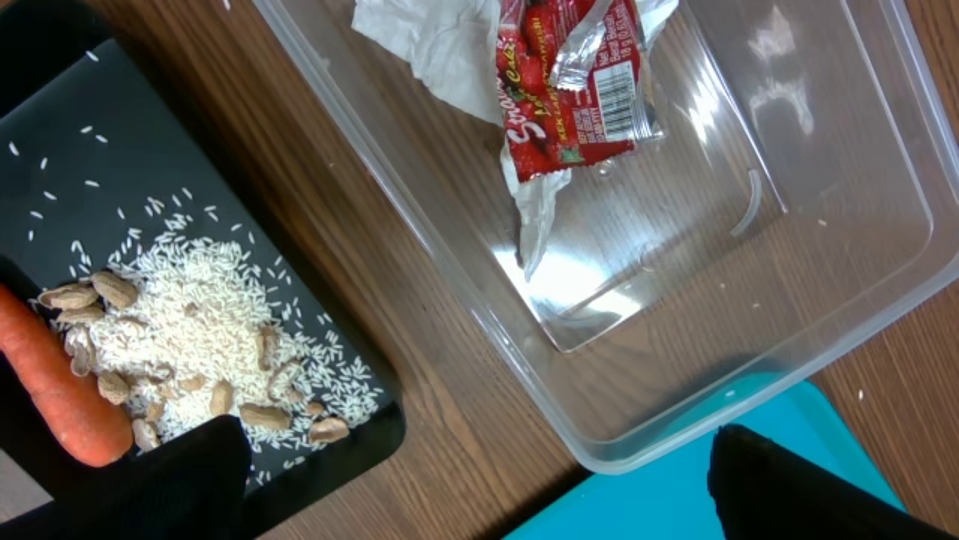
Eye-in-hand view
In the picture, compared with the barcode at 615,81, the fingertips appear lower.
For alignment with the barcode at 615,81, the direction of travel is right.
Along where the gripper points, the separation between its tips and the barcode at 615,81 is 15.8 cm.
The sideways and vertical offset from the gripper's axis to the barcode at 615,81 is 5.9 cm right and 5.3 cm up.
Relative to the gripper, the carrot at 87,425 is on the left.
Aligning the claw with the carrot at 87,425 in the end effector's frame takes 21.8 cm left and 12.1 cm down.
